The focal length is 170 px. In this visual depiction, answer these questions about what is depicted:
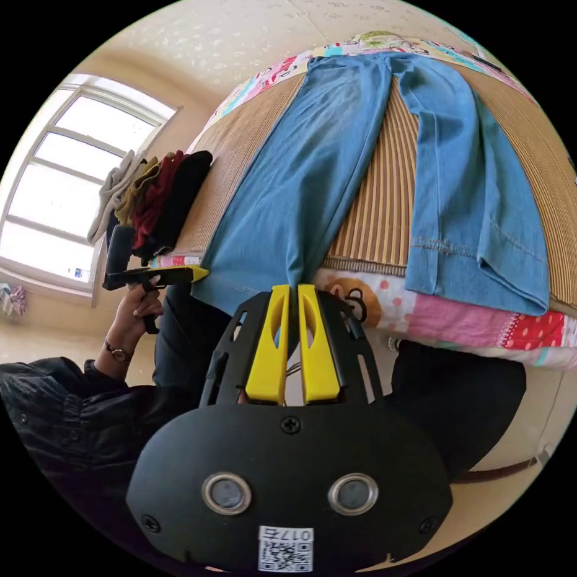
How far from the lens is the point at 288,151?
261 mm

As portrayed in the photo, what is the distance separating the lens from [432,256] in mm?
125

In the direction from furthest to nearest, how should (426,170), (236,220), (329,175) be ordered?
(236,220) > (329,175) > (426,170)

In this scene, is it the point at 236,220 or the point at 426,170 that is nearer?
the point at 426,170

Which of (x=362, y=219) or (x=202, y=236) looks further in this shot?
(x=202, y=236)

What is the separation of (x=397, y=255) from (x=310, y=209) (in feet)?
0.384

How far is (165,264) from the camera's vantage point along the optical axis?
20.05 inches

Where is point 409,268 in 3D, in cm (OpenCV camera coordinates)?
(11.2, -1.9, 13.8)

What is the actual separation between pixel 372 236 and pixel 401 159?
124 mm

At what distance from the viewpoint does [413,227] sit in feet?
0.451

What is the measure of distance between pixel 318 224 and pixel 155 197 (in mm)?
550

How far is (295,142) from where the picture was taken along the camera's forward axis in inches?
10.03

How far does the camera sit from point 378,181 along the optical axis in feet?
0.567

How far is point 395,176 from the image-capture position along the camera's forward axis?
0.162 m

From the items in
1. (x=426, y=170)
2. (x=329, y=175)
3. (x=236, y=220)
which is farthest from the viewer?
(x=236, y=220)

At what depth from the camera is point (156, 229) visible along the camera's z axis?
459 millimetres

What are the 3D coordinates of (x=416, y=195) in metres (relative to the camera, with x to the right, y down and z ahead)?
(0.132, -0.097, 0.135)

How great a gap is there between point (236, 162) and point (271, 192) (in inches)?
10.15

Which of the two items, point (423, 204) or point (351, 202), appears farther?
point (351, 202)

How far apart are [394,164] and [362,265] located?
145mm

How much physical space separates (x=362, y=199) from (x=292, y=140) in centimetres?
20.9

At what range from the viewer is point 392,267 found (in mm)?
154

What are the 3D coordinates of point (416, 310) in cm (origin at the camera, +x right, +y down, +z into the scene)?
(12.6, 2.1, 14.3)
